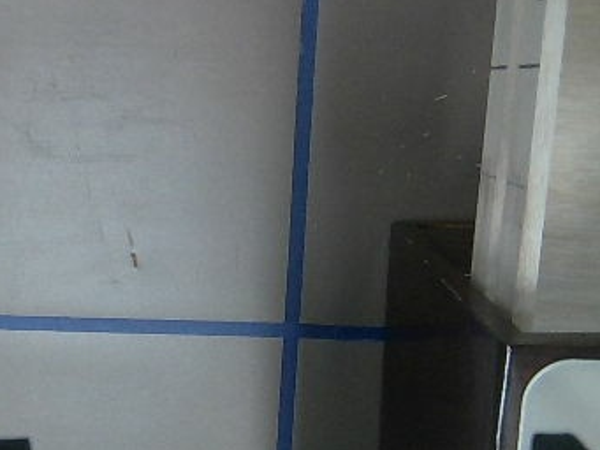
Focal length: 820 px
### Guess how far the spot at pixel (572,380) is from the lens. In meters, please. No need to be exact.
0.32

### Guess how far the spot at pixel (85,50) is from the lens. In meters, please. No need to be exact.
0.48

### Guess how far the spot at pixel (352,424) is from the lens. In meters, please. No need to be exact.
0.55

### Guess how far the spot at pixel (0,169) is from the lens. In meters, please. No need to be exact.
0.49

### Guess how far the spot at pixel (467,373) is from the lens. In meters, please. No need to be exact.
0.37

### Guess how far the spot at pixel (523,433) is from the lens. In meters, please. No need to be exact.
0.32

